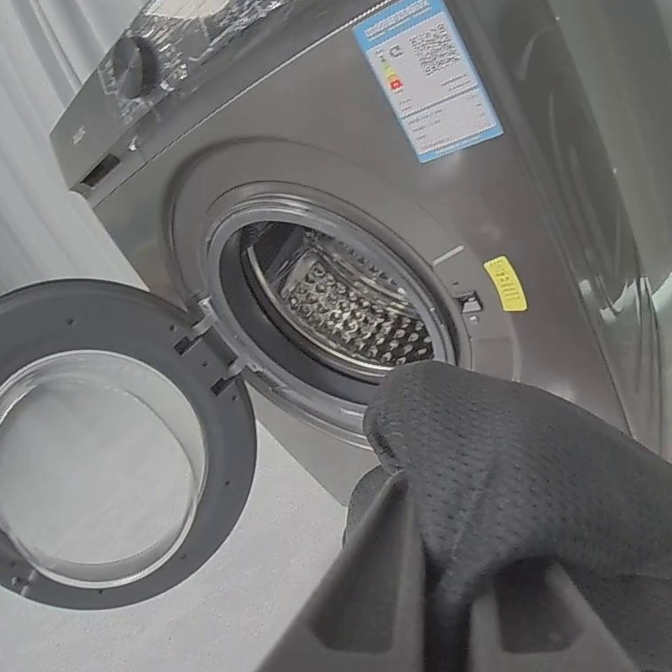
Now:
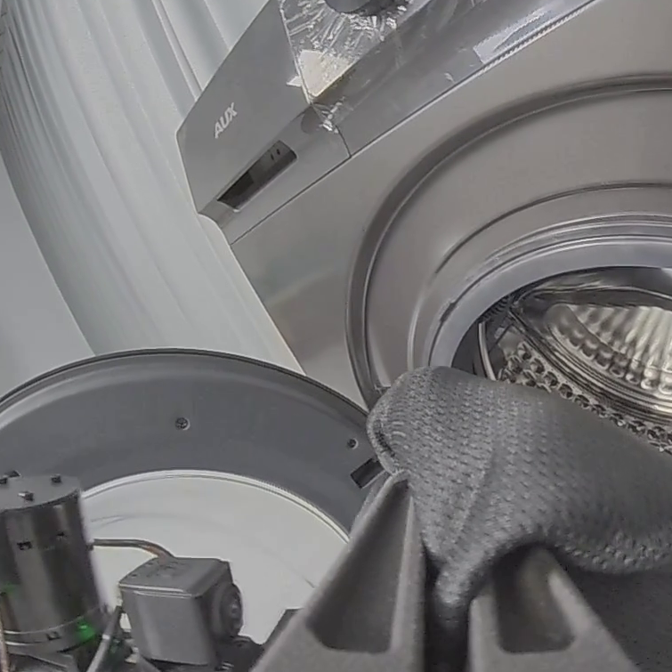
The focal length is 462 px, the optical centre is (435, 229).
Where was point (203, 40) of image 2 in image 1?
[66, 15]
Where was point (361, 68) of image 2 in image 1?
[142, 121]
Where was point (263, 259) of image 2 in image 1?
[113, 219]
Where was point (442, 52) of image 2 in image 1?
[176, 116]
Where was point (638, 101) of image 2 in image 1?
[259, 145]
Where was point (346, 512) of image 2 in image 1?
[174, 373]
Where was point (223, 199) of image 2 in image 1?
[84, 182]
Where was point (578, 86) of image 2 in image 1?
[234, 138]
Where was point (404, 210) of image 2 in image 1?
[179, 191]
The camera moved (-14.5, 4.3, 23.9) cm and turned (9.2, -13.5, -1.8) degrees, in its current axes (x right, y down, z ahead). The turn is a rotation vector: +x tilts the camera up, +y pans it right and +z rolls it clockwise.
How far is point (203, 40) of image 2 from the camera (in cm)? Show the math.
Same point in image 1: (66, 15)
Lens distortion: too large to triangulate
Estimated depth ≈ 108.3 cm
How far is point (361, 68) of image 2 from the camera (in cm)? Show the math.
Same point in image 1: (142, 121)
Lens distortion: too large to triangulate
Estimated depth ≈ 24.3 cm
